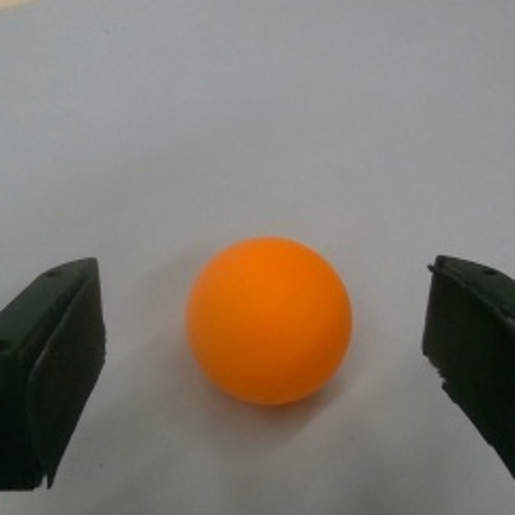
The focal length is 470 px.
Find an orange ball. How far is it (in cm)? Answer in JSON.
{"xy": [269, 318], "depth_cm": 10.0}
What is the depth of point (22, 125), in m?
0.171
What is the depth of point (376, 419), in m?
0.123
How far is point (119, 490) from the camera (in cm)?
10.9
